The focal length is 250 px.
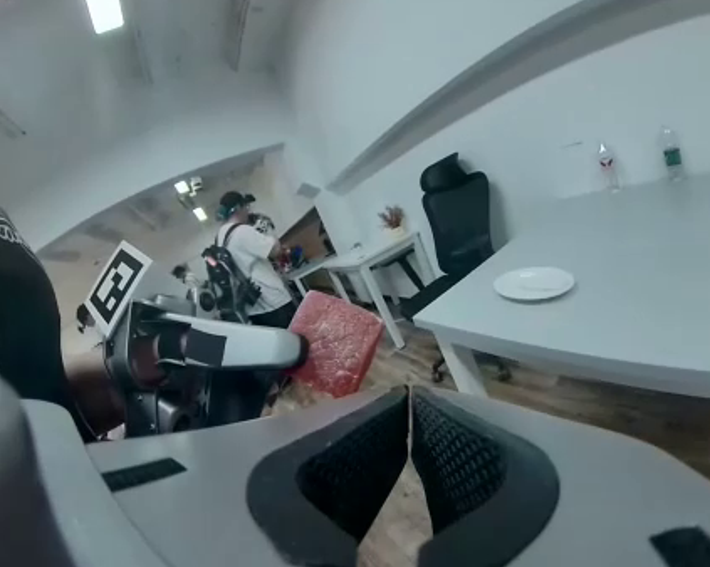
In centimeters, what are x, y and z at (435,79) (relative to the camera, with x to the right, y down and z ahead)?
(36.0, -103.5, 101.0)

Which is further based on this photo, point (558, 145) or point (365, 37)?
point (365, 37)

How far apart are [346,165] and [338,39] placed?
99.1cm

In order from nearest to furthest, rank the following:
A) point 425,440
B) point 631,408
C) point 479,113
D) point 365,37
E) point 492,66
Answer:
point 425,440
point 631,408
point 492,66
point 479,113
point 365,37

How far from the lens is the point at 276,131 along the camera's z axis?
2.442 m

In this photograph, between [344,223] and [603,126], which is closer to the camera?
[603,126]

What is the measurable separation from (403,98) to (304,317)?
5.065 ft

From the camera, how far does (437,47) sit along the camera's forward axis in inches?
35.54

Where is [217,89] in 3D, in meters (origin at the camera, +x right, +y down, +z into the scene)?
(-1.531, -1.943, 2.165)

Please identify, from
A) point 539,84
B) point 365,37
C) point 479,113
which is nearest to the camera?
point 539,84

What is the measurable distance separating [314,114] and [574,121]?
6.976 ft

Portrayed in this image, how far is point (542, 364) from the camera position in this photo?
0.302 metres

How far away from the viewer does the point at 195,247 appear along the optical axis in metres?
5.048

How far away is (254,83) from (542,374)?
3579mm

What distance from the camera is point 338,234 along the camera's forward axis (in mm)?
2899

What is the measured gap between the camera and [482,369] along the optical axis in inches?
49.00

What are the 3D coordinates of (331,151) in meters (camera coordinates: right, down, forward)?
(-0.247, -1.178, 2.152)

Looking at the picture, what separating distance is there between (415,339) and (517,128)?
1.577 meters

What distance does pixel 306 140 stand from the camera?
8.066ft

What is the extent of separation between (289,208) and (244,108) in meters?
1.967

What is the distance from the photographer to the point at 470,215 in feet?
4.200

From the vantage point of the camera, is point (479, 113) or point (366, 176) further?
point (366, 176)

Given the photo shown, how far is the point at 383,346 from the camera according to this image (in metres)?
2.066
